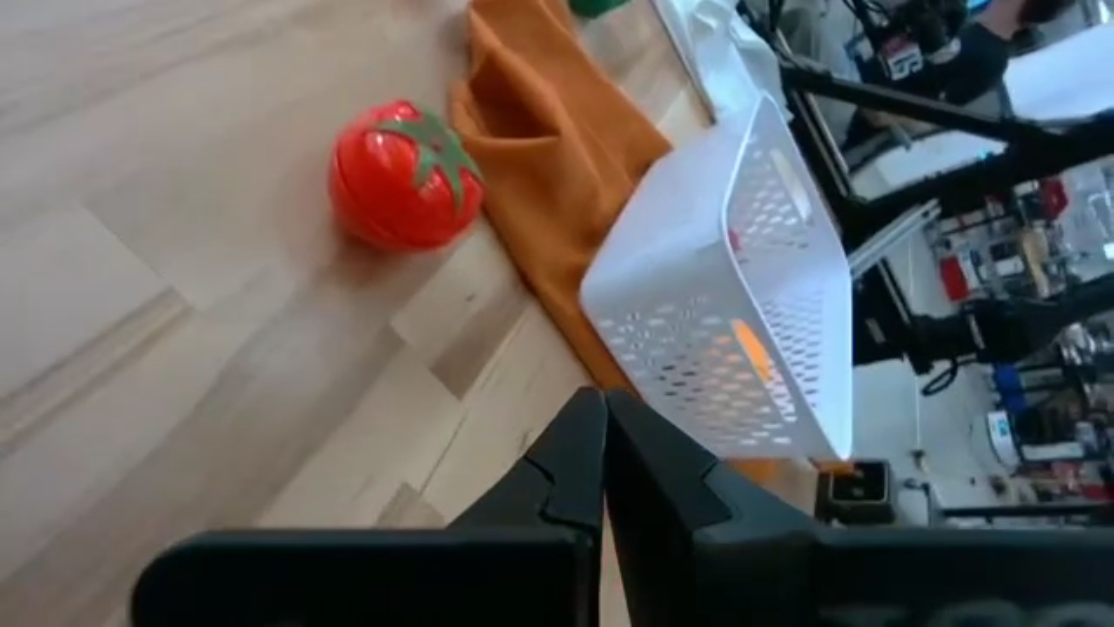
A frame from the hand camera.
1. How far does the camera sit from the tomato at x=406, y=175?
0.186 m
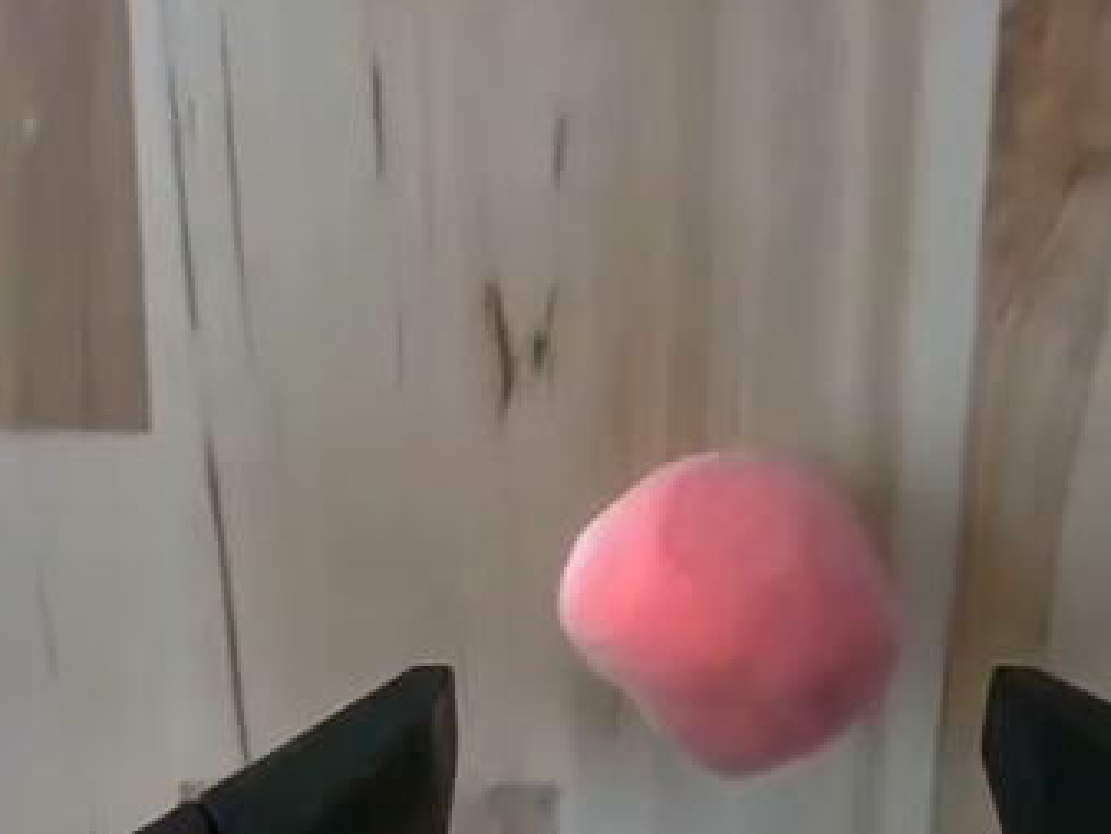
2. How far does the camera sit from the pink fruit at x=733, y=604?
0.103 m
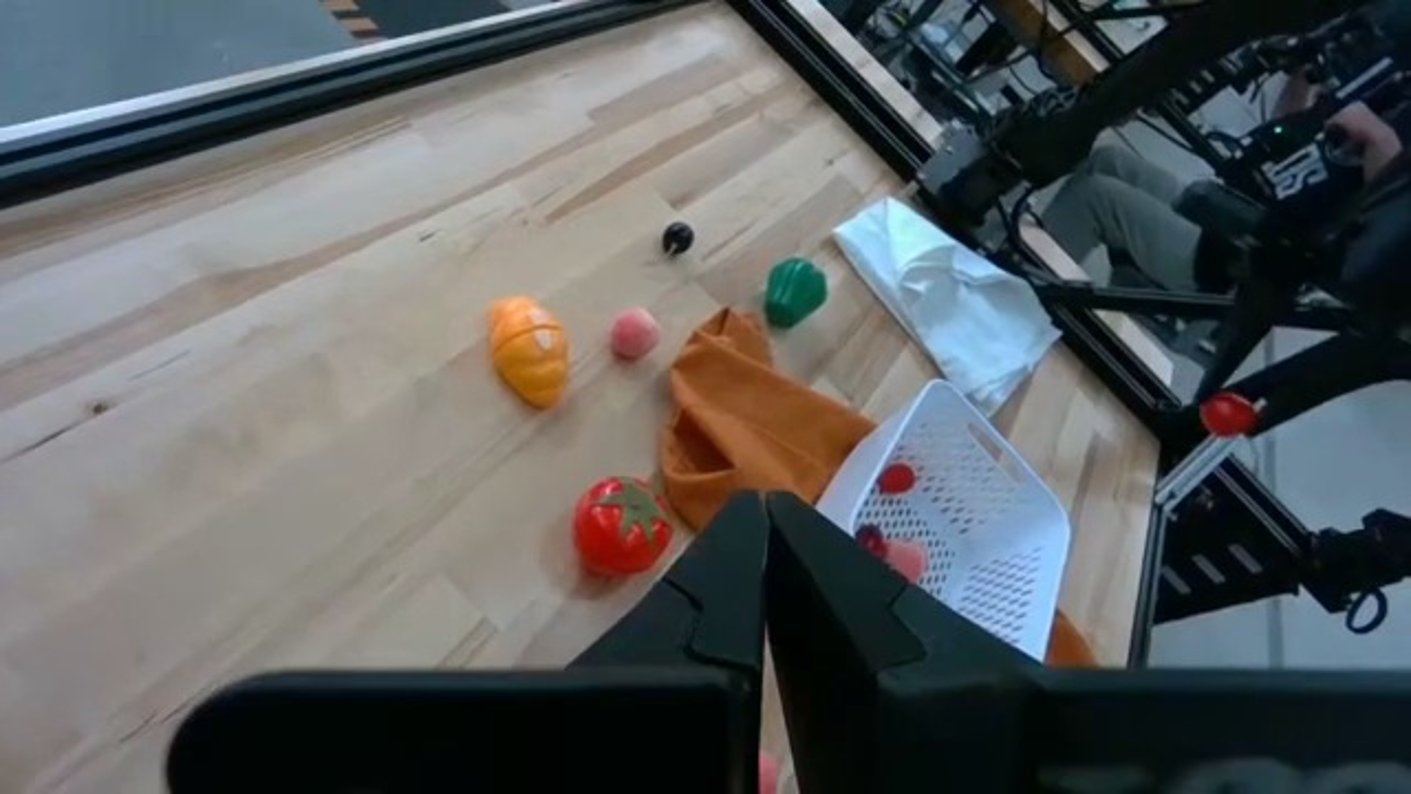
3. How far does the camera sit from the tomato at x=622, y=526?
0.375 m
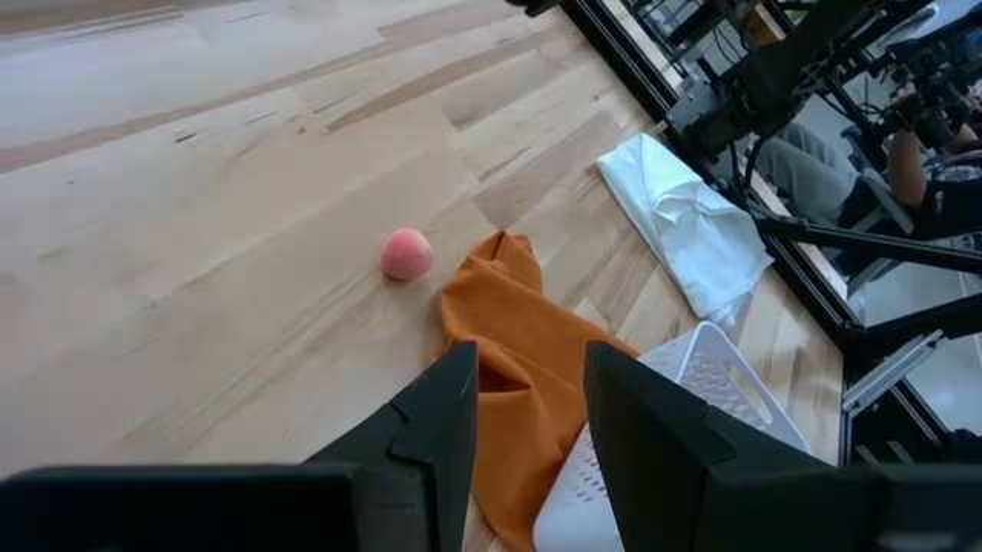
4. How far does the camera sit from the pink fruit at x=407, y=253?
0.319 m
